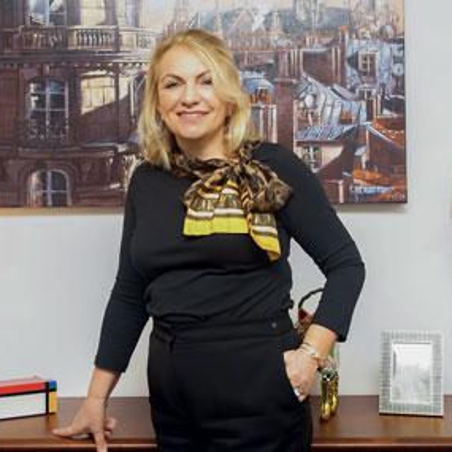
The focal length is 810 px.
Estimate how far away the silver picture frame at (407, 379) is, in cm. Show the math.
Edge pixels: (411, 331), (411, 415)
Actual size ≈ 23.4 cm
Apparent size = 415 - 331 = 84 px
Distance = focal length × actual size / apparent size = 810 × 23.4 / 84 = 225.6 cm
